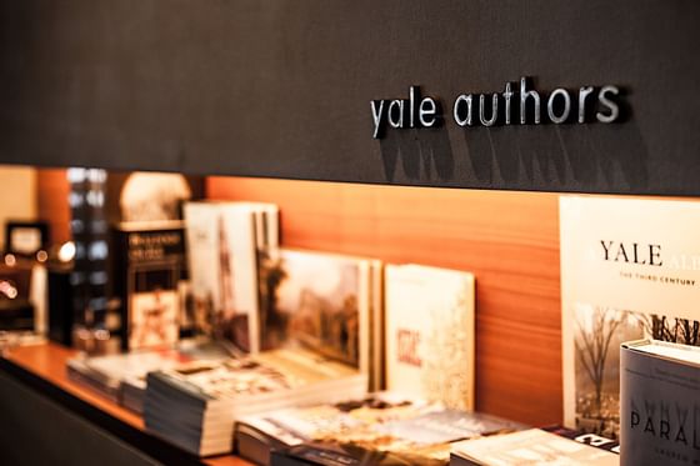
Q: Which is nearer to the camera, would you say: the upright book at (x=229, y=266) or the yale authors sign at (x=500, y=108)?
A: The yale authors sign.
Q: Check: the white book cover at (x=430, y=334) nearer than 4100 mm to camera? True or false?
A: True.
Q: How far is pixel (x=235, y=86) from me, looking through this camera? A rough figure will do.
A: About 212 cm.
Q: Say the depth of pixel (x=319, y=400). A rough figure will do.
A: About 231 cm.
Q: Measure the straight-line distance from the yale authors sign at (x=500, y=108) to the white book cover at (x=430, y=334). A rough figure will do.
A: About 64 cm.
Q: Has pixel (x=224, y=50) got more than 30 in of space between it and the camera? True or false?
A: True.
